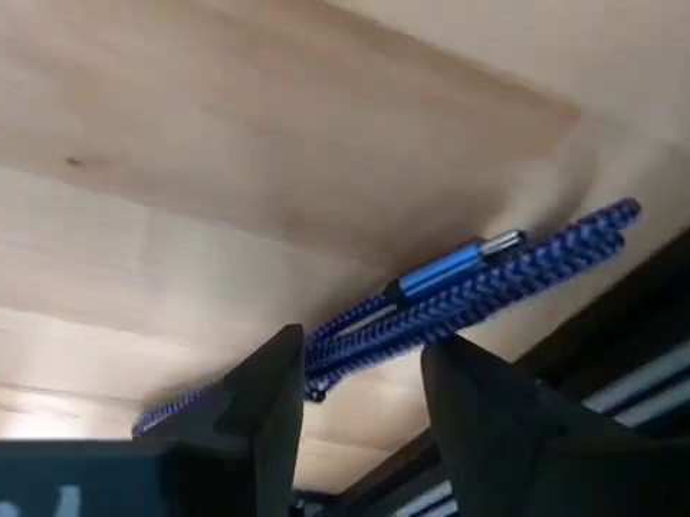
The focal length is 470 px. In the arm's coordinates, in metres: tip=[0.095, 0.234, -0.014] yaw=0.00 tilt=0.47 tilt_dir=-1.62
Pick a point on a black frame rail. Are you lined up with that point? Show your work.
Black frame rail: at (673, 358)
Where the gripper would land: (368, 339)
Offset right in the image ≈ 0.060 m
Offset up in the image ≈ 0.011 m, after correcting for the viewing angle (in raw pixels, the point is below the landing spot)
Image right, in the arm's axes = (cos(yaw), sin(yaw)) = (cos(0.00), sin(0.00)) = (1.000, 0.000)
Image up, in the arm's axes = (-sin(yaw), cos(yaw)) = (0.000, 1.000)
Move = offset right × image right + offset up × image up = 0.060 × (1.000, 0.000) + 0.011 × (0.000, 1.000) = (0.060, 0.011) m
Goal = tip + move = (0.095, 0.234) + (0.060, 0.011) = (0.155, 0.245) m
Length of the move = √(0.060² + 0.011²) = 0.061 m
Lined up (within 0.02 m)? 0.061 ≥ 0.02, so no
